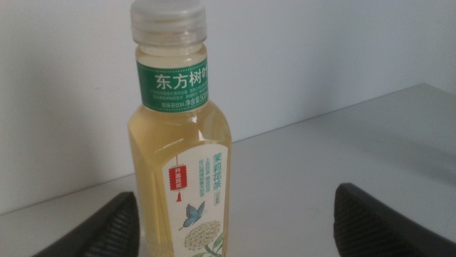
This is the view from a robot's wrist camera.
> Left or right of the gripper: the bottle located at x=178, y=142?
Left
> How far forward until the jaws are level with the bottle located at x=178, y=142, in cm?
6.7 cm
